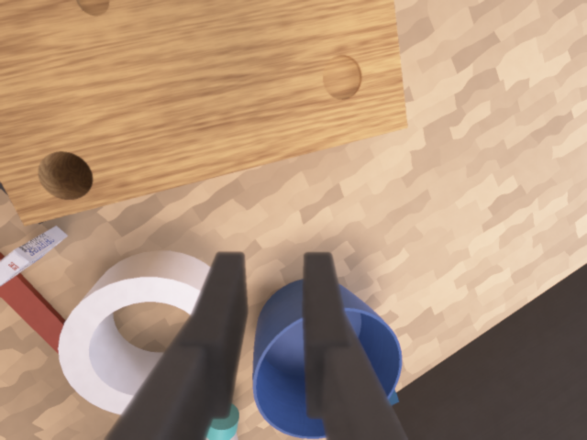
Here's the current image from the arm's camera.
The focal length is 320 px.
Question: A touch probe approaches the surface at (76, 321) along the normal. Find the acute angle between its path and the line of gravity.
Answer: 0°

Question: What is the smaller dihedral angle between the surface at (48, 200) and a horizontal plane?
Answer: 1°

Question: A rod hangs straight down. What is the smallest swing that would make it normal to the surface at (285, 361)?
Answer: 0°

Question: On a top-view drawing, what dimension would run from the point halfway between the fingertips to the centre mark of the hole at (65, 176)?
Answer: 92 mm

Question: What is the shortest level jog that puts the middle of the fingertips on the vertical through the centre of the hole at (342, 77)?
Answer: 87 mm

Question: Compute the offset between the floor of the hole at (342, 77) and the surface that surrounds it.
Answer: 3 mm

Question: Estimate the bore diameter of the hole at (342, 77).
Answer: 22 mm

